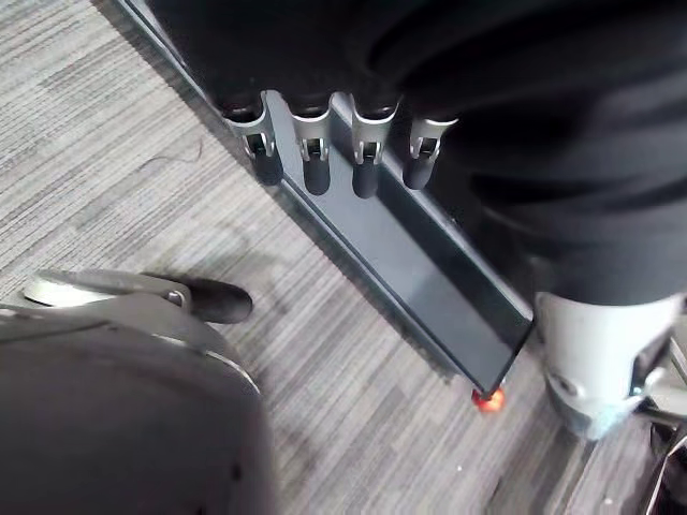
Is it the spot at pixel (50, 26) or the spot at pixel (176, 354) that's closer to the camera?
spot at pixel (176, 354)
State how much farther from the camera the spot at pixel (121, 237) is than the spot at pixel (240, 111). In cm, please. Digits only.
39.8
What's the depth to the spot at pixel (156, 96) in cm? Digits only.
53.2
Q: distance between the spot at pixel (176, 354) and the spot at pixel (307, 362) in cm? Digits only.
36.8
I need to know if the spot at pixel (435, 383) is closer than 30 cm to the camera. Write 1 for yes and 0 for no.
0
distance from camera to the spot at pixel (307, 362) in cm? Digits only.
58.1
